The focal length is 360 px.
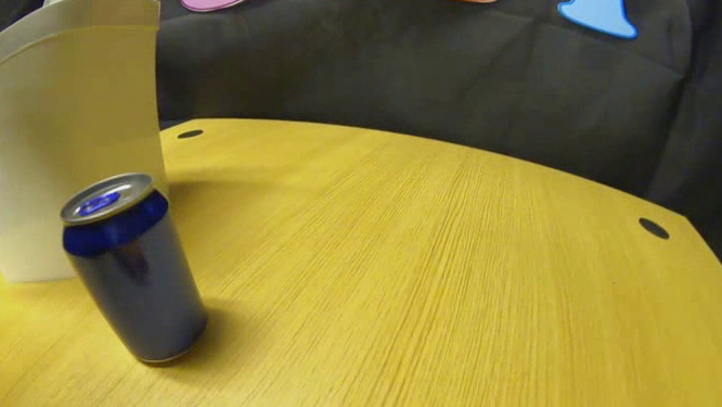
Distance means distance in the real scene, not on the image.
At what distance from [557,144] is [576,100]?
0.376 ft

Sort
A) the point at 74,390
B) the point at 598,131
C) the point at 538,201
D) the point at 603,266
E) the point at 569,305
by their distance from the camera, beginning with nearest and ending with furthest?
the point at 74,390 → the point at 569,305 → the point at 603,266 → the point at 538,201 → the point at 598,131

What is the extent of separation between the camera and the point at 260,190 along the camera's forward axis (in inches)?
15.82

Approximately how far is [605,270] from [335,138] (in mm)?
473

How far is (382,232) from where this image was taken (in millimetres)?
317

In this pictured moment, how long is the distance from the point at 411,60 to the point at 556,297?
56.6 cm

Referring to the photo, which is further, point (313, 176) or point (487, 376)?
point (313, 176)

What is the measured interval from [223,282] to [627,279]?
1.206ft

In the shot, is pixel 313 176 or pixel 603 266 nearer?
pixel 603 266

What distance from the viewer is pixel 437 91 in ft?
2.168

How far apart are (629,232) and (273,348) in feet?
1.503

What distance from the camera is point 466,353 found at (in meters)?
0.188

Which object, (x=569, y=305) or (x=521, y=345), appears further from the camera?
(x=569, y=305)

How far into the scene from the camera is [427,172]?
1.576ft

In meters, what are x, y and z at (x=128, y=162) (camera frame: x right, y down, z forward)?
(-0.208, -0.061, 0.280)

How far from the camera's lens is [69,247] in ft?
0.414

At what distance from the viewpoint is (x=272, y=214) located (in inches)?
13.54

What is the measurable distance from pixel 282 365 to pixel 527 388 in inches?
5.67

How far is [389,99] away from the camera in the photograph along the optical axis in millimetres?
696

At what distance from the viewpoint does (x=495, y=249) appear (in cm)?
30.6

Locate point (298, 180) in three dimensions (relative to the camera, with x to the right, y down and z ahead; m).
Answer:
(-0.073, -0.034, 0.430)

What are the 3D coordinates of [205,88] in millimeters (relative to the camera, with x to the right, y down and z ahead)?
(-362, -346, 782)

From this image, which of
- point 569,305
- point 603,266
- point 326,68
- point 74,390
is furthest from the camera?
point 326,68
